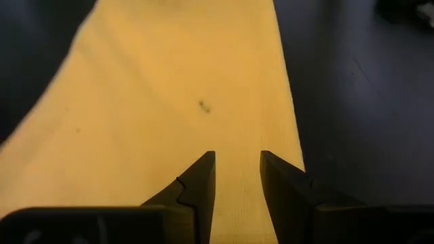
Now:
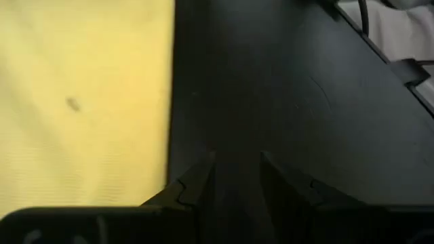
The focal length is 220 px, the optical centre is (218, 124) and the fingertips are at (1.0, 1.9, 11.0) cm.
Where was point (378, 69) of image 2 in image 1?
out of view
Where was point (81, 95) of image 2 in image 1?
[209, 98]
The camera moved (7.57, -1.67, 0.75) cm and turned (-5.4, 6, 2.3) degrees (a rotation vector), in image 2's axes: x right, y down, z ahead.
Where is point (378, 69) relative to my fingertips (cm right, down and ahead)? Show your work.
Match in image 1: out of view, so can't triangulate
Depth by eye: about 21.9 cm
Right of the camera: about 16.1 cm
Down from the camera: about -5.6 cm
From the fingertips = (right, down, depth) - fingertips = (16.1, -5.6, 21.9) - (1.0, 1.9, 11.0) = (15.1, -7.5, 10.9) cm
Between the fingers? no
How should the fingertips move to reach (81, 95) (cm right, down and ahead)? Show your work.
Match in image 1: (209, 98)
Lens distortion: small
With the camera's turn undone = (209, 98) rotated by (5.4, -6, -2.3) degrees = (184, 77)
Shift in x = 184 - 81 = 103 px
Pixels from centre = 184 - 218 = -34 px
Depth = (focal length * move right - pixels from centre * move ahead) / shift = (220 * 7.57 - (-34) * 0.75) / 103 = (1665.4 - (-25.5)) / 103 = 1690.9 / 103 = 16.4 cm
Right of the camera = (x - centre x) * depth / focal length = (81 - 218) * 16.4 / 220 = -10.2 cm
Down from the camera = (y - centre y) * depth / focal length = (95 - 124) * 16.4 / 220 = -2.2 cm
From the fingertips = (right, down, depth) - fingertips = (-10.2, -2.2, 16.4) - (1.0, 1.9, 11.0) = (-11.2, -4.1, 5.4) cm
Between the fingers? no
